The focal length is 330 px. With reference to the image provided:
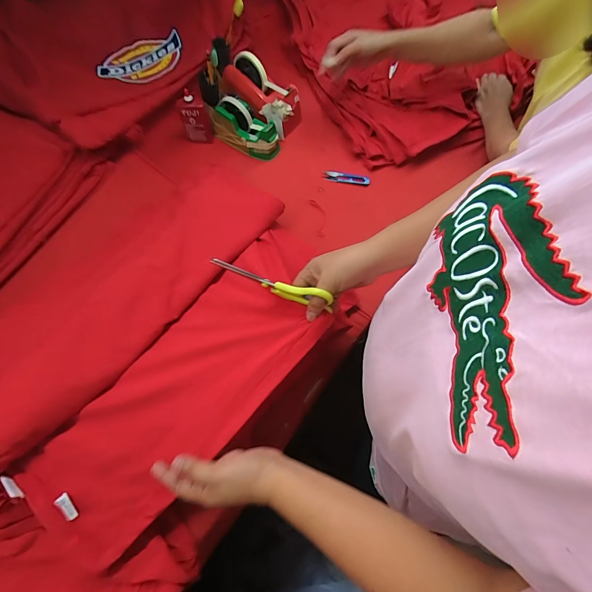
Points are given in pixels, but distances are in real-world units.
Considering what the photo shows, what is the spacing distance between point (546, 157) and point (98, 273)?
0.615 meters

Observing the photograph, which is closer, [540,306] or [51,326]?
[540,306]

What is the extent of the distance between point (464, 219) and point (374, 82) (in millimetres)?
707

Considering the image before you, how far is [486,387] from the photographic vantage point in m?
0.209

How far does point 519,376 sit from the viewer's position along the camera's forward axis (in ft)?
0.628

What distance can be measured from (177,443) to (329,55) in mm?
763

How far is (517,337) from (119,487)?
1.664 feet

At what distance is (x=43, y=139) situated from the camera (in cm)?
61.8

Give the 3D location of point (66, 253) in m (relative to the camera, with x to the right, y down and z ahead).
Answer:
(-0.420, -0.078, 0.610)

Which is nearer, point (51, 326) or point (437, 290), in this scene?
point (437, 290)

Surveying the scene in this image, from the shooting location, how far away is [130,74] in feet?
2.484

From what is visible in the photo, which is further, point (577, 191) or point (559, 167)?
point (559, 167)

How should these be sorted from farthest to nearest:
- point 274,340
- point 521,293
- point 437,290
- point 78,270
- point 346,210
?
point 346,210 > point 78,270 > point 274,340 > point 437,290 > point 521,293

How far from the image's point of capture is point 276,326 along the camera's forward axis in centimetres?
48.7

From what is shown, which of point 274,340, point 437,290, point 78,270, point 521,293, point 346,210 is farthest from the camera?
point 346,210

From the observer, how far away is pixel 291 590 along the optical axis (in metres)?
0.762

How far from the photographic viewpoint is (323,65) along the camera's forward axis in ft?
2.289

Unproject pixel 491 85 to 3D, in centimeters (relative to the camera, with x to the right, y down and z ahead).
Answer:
(47.8, -51.6, 81.6)

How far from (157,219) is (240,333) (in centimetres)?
30.0

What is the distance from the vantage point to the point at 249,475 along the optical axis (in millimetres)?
380

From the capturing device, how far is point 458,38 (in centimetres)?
68.4

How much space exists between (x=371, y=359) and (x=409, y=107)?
2.150ft

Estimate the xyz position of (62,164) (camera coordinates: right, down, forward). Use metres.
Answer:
(-0.454, -0.256, 0.646)
